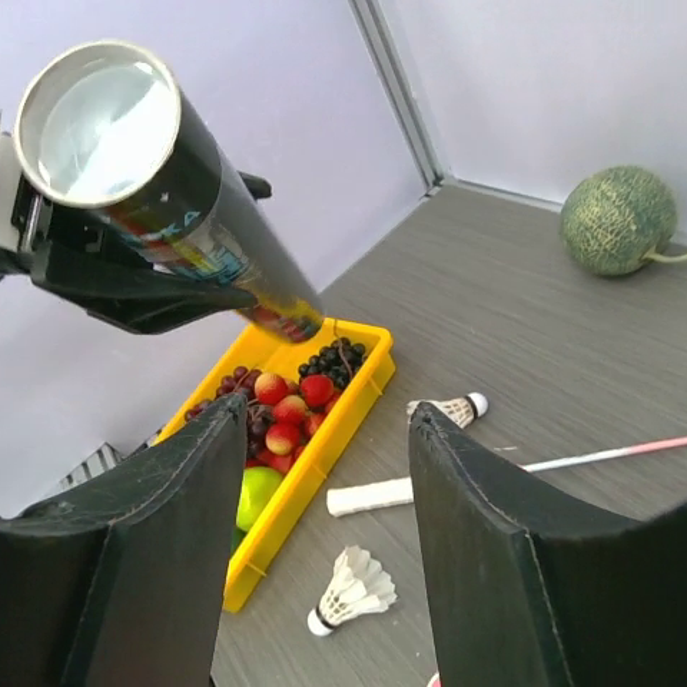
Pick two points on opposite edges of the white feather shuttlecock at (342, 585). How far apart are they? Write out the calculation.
Real span ≈ 5.2 cm
Edges: (333, 564), (356, 617)
Apparent span = √((356 - 333)² + (617 - 564)²) = 58 px
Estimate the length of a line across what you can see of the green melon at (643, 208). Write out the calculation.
Real span ≈ 10.2 cm
Edges: (643, 169), (643, 265)
Apparent span = 265 - 169 = 96 px
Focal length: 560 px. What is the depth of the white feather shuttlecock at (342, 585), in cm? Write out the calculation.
Depth = focal length × real span / apparent span = 560 × 5.2 / 58 = 50.2 cm
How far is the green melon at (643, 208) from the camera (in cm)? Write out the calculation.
Depth = focal length × real span / apparent span = 560 × 10.2 / 96 = 59.5 cm
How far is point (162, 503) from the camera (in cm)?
7.9
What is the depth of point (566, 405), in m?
0.579
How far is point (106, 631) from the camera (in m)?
0.063
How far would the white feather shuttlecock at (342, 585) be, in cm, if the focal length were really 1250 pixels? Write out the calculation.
Depth = focal length × real span / apparent span = 1250 × 5.2 / 58 = 112.1 cm
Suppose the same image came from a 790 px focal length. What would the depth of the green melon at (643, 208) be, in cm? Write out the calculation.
Depth = focal length × real span / apparent span = 790 × 10.2 / 96 = 83.9 cm
